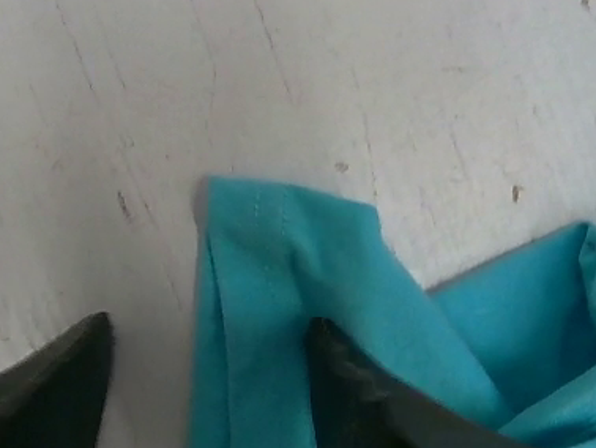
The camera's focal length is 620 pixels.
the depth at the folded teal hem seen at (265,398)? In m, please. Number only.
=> 0.142
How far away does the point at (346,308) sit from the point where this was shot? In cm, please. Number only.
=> 14.1
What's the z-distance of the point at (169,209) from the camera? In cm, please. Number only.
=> 14.4
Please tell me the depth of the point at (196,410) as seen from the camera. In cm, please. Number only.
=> 14.4
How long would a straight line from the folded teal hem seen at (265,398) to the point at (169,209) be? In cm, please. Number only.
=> 5.0
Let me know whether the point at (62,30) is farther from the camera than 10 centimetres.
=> yes
